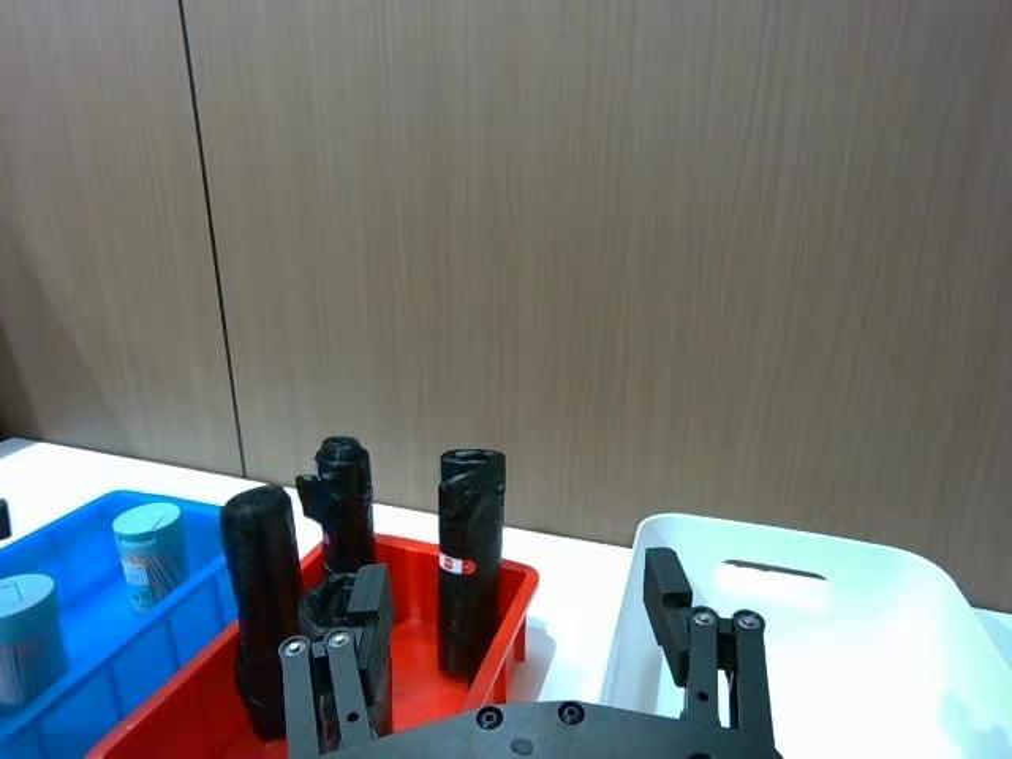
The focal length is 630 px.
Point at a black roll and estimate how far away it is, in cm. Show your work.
Location: (472, 475)
Edge pixels: (440, 564), (498, 564)
Size in the image = 498 - 440 = 58 px
Actual size ≈ 4.1 cm
Distance from the camera = focal length × actual size / size in the image = 630 × 4.1 / 58 = 44.5 cm
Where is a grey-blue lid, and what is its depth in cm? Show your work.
Location: (29, 612)
Edge pixels: (29, 574), (29, 639)
Size in the image = 639 - 574 = 65 px
Actual size ≈ 4.3 cm
Distance from the camera = focal length × actual size / size in the image = 630 × 4.3 / 65 = 41.7 cm
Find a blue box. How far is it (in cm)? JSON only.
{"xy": [124, 652], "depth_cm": 38.5}
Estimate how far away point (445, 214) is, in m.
0.575
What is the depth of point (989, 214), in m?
0.448
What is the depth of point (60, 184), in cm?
68.4
